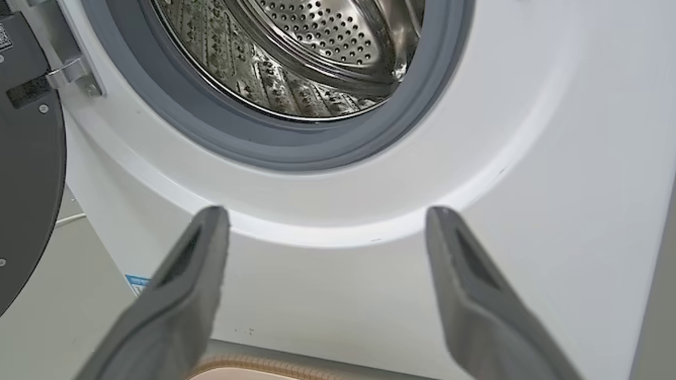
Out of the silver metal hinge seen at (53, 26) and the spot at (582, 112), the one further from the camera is the silver metal hinge seen at (53, 26).
